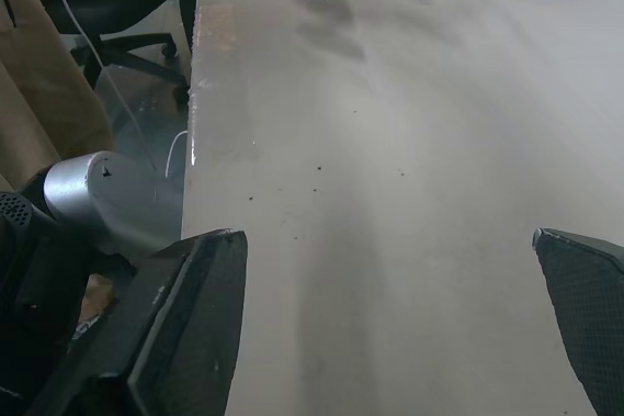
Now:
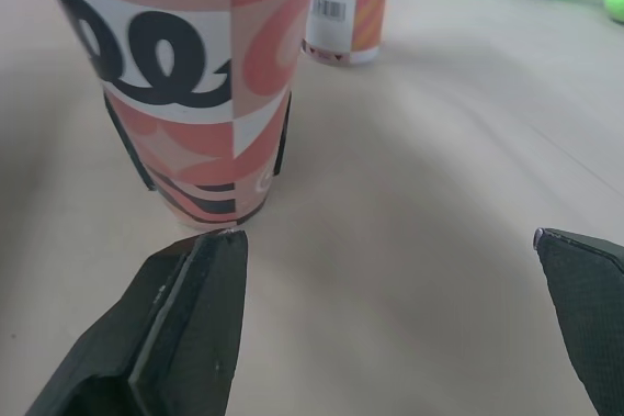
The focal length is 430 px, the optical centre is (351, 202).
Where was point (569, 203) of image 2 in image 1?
out of view
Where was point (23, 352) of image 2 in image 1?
[373, 113]
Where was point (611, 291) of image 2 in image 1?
on the gripper
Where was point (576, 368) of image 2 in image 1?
on the gripper
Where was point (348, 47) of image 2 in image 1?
out of view
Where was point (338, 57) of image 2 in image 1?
out of view
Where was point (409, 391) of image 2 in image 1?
out of view
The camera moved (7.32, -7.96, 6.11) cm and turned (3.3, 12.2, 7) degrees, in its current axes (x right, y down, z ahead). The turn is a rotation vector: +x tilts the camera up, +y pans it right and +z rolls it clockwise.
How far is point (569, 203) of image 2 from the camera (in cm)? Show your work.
Same point in image 1: out of view, so can't triangulate
Depth by eye ≈ 22.7 cm
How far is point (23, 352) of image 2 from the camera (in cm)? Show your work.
Same point in image 1: (373, 113)
Lens distortion: small
Corrected for the turn = (373, 113) rotated by (-3.3, -12.2, -7) degrees = (272, 141)
Parallax in x = 272 - 23 = 249 px
Pixels from centre = 272 - 351 = -79 px
Depth = (focal length · move right - pixels from centre · move ahead) / parallax = (430 · 7.32 - (-79) · 6.11) / 249 = (3147.6 - (-482.69)) / 249 = 3630.29 / 249 = 14.6 cm
